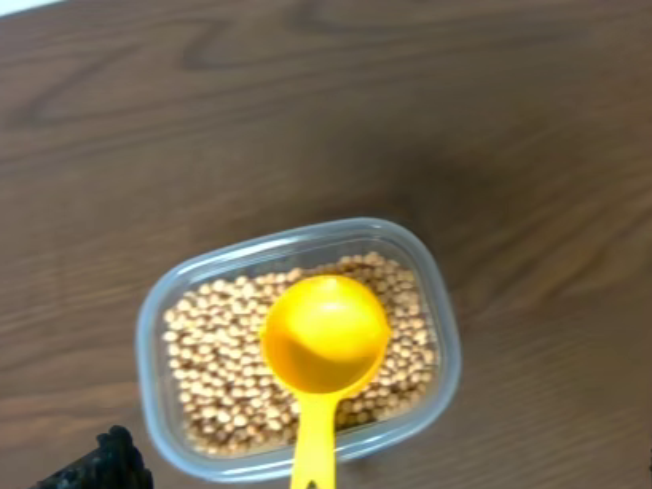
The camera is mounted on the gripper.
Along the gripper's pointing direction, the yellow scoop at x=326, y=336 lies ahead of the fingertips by 6.6 in.
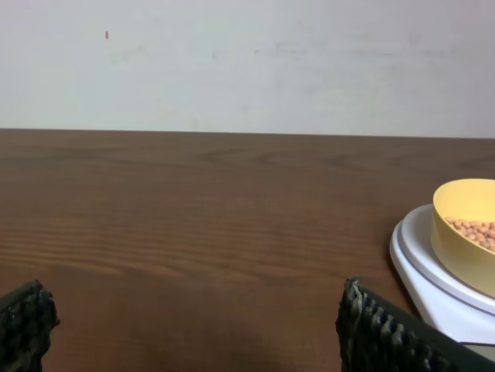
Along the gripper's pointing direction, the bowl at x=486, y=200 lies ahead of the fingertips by 7.7 in.
